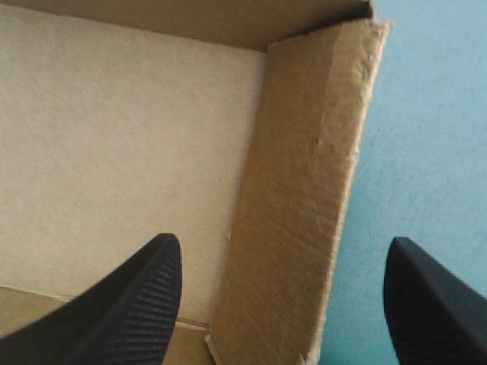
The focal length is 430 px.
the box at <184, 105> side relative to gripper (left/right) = Left.
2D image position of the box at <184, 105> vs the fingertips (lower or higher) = Higher.
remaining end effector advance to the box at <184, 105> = 14 centimeters.
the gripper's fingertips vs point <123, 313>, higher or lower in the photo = Higher.
